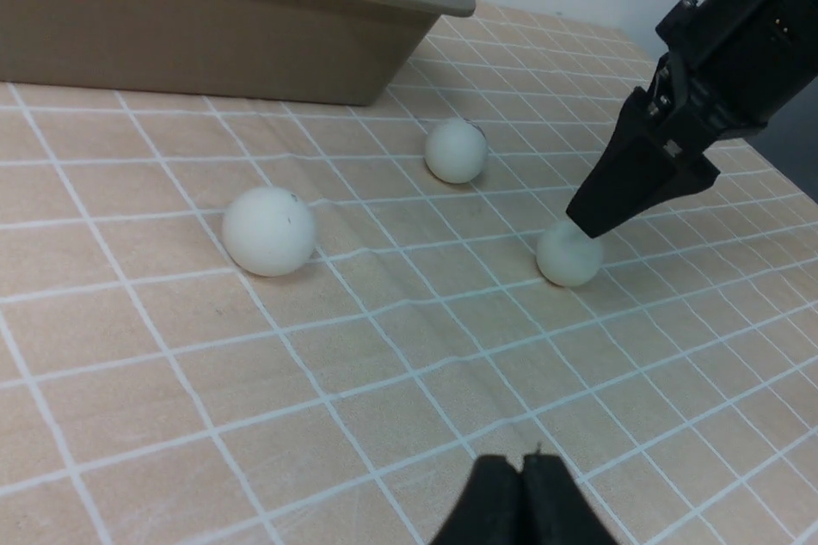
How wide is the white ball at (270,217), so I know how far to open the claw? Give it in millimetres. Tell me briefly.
Somewhere near 38 millimetres.

